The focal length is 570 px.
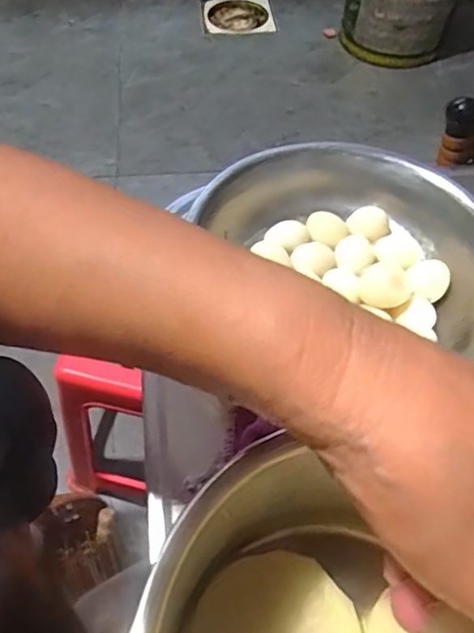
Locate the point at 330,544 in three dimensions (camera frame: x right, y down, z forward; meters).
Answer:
(0.043, 0.107, 0.293)

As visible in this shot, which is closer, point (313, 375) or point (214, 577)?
point (313, 375)

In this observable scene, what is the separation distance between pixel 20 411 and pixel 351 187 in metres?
0.302

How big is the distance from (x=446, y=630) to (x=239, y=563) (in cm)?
10.0

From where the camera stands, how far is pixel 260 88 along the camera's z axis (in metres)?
1.373

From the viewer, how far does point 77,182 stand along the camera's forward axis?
0.176 m

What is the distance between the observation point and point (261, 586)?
272 millimetres

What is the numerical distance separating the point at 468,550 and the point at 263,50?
150.2cm

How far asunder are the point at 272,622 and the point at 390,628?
50 mm

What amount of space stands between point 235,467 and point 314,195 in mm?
234

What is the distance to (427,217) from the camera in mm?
376

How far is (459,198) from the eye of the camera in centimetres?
36.1

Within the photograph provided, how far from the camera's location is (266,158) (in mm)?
374

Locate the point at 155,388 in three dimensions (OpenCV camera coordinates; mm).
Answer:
(-47, 40, 333)

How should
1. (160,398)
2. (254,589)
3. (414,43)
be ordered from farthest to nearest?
(414,43) > (160,398) > (254,589)

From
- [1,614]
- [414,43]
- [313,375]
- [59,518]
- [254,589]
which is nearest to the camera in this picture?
[313,375]

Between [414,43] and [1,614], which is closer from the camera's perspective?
[1,614]

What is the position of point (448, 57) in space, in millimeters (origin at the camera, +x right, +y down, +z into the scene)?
(536, -667, 1462)

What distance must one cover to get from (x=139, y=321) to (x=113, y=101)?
1311mm

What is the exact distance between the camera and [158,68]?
1.414 m

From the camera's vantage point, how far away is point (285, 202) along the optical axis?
38.5 centimetres

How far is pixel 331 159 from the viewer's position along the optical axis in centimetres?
37.9
